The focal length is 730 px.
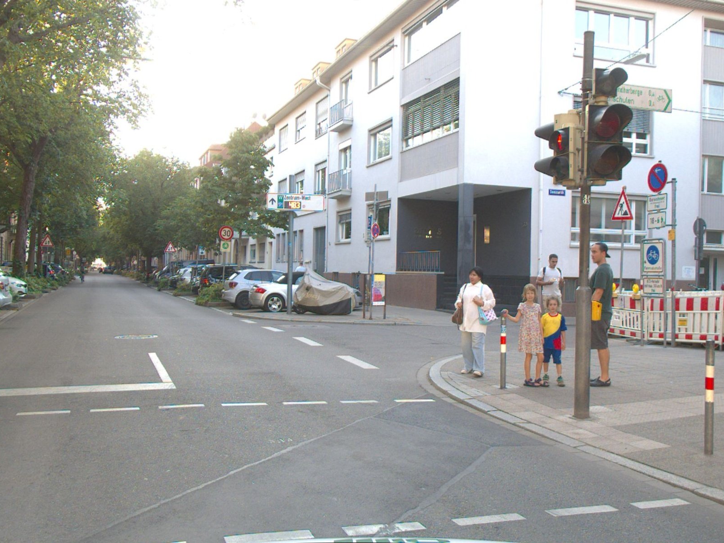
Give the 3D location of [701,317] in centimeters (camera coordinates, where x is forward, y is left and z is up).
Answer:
(1468, -678, -87)

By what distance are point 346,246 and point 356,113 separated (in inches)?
228

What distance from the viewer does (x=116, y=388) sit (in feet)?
29.7

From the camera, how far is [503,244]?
25690 mm

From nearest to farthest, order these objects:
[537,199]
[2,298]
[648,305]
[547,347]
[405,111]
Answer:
1. [547,347]
2. [648,305]
3. [2,298]
4. [537,199]
5. [405,111]

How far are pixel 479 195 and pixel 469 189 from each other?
12.6 ft

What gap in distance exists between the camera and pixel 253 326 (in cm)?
1812

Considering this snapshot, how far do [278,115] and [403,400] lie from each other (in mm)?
38613

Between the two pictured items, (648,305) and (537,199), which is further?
(537,199)

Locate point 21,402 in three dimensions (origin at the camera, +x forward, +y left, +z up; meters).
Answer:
(7.98, 3.73, -1.37)

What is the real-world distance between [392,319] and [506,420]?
43.9 ft

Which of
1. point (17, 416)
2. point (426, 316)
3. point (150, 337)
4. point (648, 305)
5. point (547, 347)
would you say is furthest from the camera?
point (426, 316)

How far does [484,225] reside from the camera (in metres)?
27.0

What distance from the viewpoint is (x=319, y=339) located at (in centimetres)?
1491

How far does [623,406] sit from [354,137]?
1029 inches

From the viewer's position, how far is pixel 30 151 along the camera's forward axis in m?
32.1

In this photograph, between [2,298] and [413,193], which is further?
[413,193]

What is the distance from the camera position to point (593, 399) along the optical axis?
7.80m

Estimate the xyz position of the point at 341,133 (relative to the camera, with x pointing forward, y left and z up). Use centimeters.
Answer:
(3497, 97, 631)

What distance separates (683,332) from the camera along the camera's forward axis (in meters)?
15.1

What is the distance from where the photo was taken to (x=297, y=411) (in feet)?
25.6

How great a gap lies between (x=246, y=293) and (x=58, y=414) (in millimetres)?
19439

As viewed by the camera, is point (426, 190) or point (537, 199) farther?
point (426, 190)
